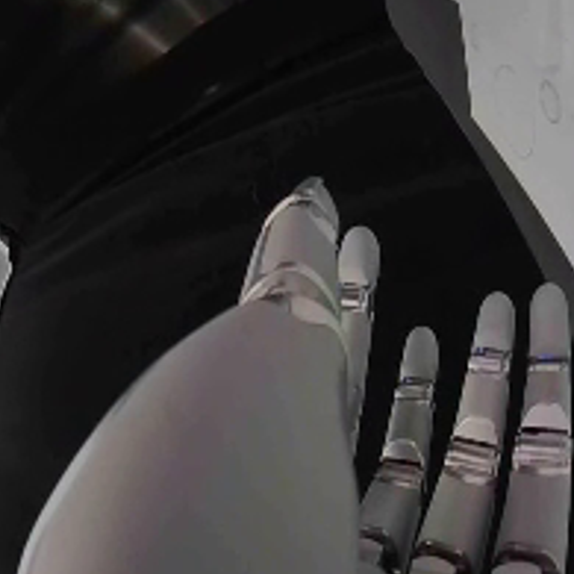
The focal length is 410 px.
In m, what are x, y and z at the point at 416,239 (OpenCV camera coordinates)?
(0.259, -0.077, 0.778)

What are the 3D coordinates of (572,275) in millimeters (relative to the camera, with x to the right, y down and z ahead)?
(212, -10, 255)

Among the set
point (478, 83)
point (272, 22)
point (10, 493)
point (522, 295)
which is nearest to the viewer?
point (478, 83)

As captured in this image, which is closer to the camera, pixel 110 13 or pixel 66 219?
pixel 110 13

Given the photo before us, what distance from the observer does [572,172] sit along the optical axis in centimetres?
21.9

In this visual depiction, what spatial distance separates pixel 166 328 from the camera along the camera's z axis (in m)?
0.89

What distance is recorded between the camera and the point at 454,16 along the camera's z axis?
12.27 inches

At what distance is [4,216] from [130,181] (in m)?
0.53

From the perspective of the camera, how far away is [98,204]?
1195 millimetres

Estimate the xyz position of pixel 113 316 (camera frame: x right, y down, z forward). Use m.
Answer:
(-0.446, 0.058, 0.965)

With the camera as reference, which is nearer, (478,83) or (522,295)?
(478,83)

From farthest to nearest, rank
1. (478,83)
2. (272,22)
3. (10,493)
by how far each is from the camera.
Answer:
(272,22), (10,493), (478,83)

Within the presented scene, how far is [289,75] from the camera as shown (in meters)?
1.14

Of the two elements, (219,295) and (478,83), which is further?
(219,295)

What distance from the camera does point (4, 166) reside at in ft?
3.54

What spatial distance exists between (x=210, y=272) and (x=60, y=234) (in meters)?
0.67

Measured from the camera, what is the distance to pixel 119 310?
0.97 meters

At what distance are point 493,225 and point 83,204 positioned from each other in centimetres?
120.5

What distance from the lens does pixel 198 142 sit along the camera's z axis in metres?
1.14

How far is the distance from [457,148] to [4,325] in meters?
1.40

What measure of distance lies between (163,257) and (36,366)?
0.46m

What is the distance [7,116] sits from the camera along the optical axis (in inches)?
38.24

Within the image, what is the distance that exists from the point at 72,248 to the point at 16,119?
0.37 m
